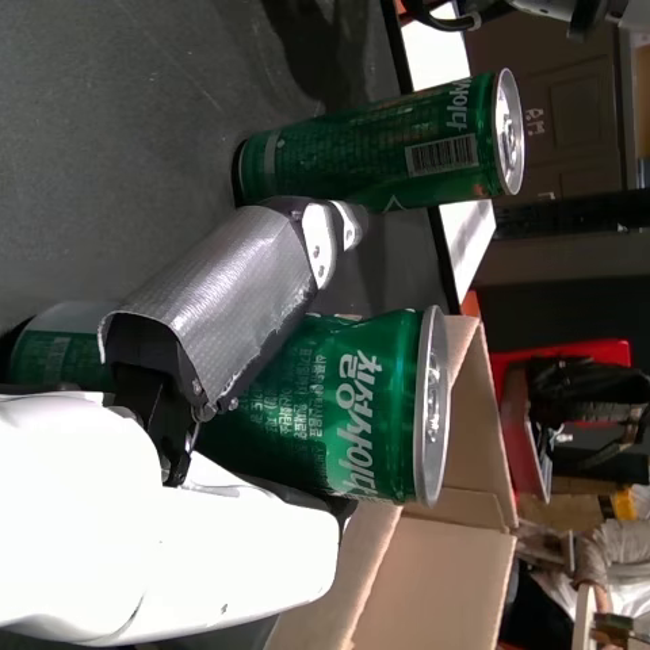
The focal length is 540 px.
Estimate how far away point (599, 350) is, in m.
1.615
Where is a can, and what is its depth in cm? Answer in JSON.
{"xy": [438, 145], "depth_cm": 21.0}
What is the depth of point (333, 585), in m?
0.194
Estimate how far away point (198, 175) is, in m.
0.249
